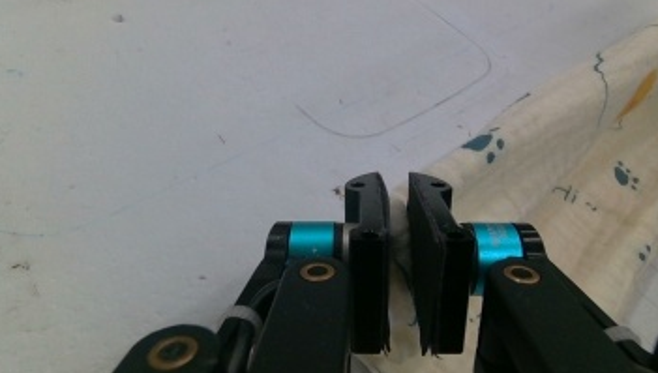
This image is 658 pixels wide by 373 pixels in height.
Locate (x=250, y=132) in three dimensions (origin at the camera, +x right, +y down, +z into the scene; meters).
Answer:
(-0.036, -0.025, 0.190)

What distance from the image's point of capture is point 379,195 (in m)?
0.092

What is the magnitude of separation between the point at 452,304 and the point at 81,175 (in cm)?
15.0

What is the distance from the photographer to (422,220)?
86mm

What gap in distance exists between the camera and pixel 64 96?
185 millimetres

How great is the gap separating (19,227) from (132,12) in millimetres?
138

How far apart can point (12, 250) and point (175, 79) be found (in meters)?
0.101

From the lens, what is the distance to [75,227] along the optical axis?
149 millimetres

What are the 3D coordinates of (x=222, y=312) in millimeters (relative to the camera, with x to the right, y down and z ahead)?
(-36, 42, 139)

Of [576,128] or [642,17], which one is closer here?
[576,128]

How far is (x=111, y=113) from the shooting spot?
184 millimetres

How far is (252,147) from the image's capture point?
0.185 meters

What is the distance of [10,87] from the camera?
0.184 m

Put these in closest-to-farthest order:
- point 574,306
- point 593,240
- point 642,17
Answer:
point 574,306, point 593,240, point 642,17

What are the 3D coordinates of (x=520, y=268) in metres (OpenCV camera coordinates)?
(0.034, 0.015, 0.069)

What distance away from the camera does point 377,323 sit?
0.257 feet

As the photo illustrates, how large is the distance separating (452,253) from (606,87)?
149 mm

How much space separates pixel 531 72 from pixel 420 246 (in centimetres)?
23.0

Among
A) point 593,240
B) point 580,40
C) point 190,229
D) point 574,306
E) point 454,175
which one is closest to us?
point 574,306

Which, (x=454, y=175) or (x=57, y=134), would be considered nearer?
(x=454, y=175)

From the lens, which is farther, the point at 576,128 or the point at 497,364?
the point at 576,128

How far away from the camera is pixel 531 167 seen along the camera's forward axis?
159mm

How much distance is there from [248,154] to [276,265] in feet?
0.352
